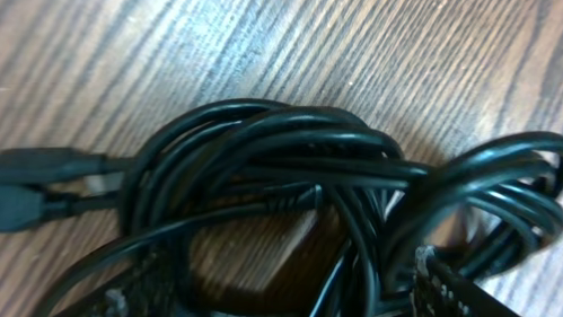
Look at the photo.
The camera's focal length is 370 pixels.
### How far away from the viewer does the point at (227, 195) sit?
0.121 meters.

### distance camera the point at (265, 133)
0.112 meters.

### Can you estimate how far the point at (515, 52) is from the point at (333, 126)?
0.080 meters.

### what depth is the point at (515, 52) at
0.130 meters.

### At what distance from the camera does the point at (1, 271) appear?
0.129 meters.

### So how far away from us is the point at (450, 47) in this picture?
0.128 meters.

